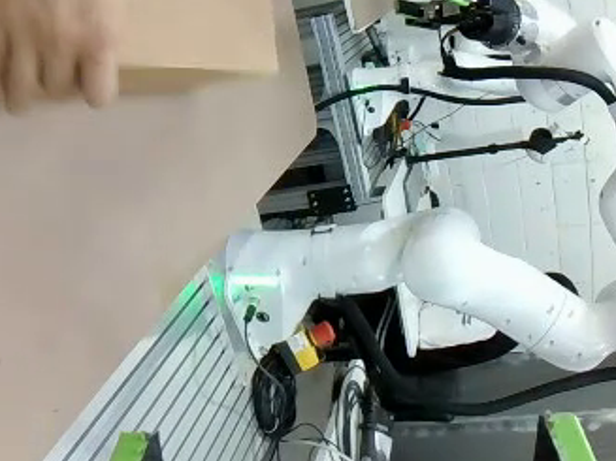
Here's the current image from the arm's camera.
[INFO] farther from camera (the surface at 145,403 vs the surface at 230,320): The surface at 230,320
[INFO] the surface at 486,128 behind the surface at 343,339 (depth): 159.1 cm
[INFO] camera-nearest of the surface at 285,392 and the surface at 185,63: The surface at 185,63
[INFO] the surface at 76,347 range from camera: 49.3 cm
[INFO] 3D distance between the surface at 486,128 and the surface at 343,339: 187.1 cm
